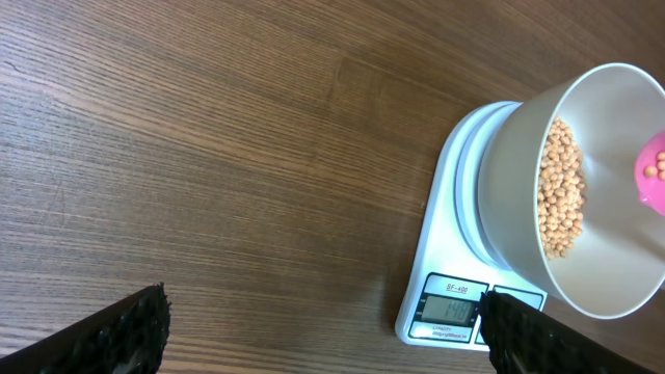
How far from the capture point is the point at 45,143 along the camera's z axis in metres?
0.19

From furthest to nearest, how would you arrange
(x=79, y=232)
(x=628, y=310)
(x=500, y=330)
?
(x=628, y=310) > (x=79, y=232) > (x=500, y=330)

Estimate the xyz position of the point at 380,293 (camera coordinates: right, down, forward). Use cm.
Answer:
(3.7, 8.4, 26.7)

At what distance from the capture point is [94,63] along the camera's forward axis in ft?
0.64

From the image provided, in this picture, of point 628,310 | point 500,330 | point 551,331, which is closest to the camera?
point 551,331

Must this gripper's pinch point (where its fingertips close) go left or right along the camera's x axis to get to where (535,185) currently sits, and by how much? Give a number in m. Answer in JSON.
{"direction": "right", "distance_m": 0.113}

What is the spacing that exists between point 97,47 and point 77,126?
0.156ft

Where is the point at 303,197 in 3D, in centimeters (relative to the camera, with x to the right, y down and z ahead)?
(-2.1, 0.7, 24.2)

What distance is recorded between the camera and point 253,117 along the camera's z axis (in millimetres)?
228

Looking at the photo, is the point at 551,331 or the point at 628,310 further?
the point at 628,310

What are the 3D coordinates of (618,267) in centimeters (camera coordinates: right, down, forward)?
(21.6, 6.0, 25.2)

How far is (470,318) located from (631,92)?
208 millimetres

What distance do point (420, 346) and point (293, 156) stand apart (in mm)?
191

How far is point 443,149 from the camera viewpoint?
279mm

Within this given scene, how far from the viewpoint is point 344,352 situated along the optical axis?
25.7 cm

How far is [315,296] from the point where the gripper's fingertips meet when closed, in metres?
0.16

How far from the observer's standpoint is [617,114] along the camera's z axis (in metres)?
0.26

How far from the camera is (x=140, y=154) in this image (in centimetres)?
20.4

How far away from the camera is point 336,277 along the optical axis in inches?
9.95

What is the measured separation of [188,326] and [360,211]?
0.462 feet

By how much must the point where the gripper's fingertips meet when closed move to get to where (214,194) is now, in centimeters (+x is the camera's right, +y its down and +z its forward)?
(-7.7, -2.9, 12.5)

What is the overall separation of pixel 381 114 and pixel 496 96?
0.403 ft

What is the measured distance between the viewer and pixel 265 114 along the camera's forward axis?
0.23 meters

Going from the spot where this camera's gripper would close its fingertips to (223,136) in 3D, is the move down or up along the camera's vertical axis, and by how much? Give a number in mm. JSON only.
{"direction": "up", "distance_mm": 67}

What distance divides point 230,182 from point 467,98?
0.21 metres

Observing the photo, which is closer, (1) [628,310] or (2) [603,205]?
(1) [628,310]
